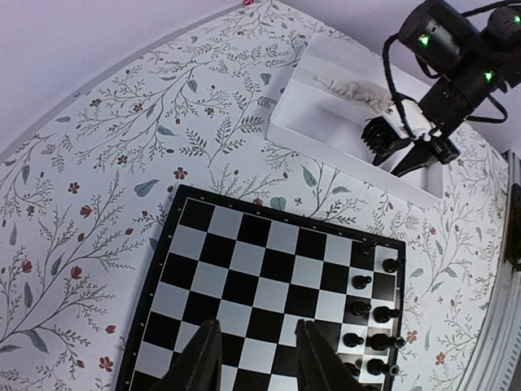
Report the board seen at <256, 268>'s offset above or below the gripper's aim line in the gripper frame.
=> Down: 101 mm
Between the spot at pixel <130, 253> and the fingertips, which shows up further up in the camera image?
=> The spot at pixel <130, 253>
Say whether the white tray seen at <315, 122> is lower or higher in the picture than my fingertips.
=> Higher
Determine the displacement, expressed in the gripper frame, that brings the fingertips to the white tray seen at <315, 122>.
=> Right: 82 mm, up: 9 mm, forward: 336 mm
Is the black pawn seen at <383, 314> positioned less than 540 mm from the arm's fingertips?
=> Yes
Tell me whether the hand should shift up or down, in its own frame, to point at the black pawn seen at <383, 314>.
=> Down
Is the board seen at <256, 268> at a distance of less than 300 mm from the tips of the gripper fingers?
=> Yes
